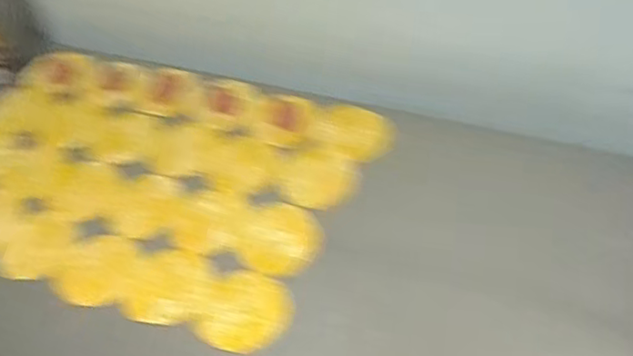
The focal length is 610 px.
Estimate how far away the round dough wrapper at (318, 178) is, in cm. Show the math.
Endpoints: (278, 178), (359, 178)
Actual span ≈ 9.1 cm
Span in the image = 359 − 278 = 81 px
Distance = focal length × actual span ÷ span in the image = 610 × 9.1 ÷ 81 = 68.5 cm
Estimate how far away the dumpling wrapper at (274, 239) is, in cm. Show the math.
Endpoints: (236, 240), (322, 240)
Actual span ≈ 8.9 cm
Span in the image = 322 − 236 = 86 px
Distance = focal length × actual span ÷ span in the image = 610 × 8.9 ÷ 86 = 63.1 cm
